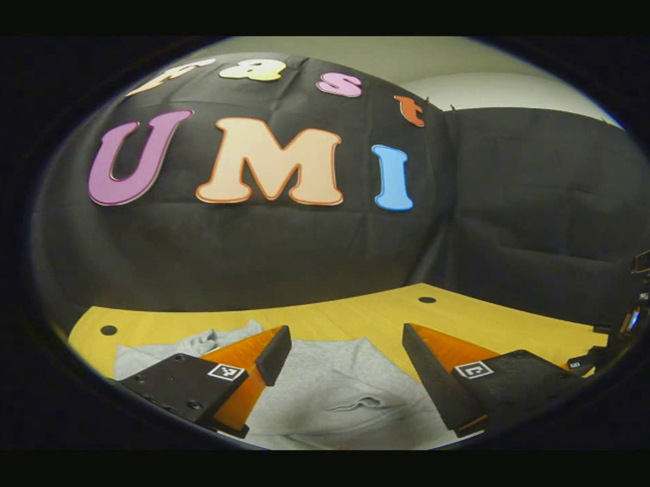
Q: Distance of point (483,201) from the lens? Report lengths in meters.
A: Approximately 0.699 m
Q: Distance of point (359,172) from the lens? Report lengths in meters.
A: Approximately 0.541 m
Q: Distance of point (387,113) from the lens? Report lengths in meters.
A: Approximately 0.560 m
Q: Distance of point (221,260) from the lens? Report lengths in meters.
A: Approximately 0.425 m
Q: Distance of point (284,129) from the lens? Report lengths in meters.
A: Approximately 0.429 m
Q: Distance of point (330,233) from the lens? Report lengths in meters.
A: Approximately 0.536 m
